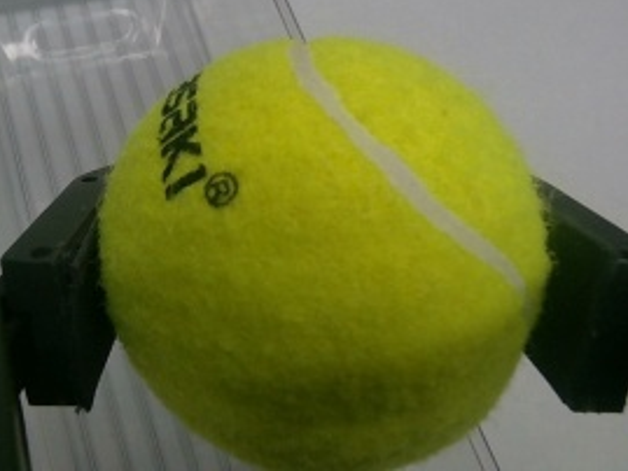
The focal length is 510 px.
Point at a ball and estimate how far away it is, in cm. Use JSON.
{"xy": [323, 222], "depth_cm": 4.6}
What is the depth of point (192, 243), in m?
0.05
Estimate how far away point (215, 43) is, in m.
0.23
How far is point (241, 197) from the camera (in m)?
0.05
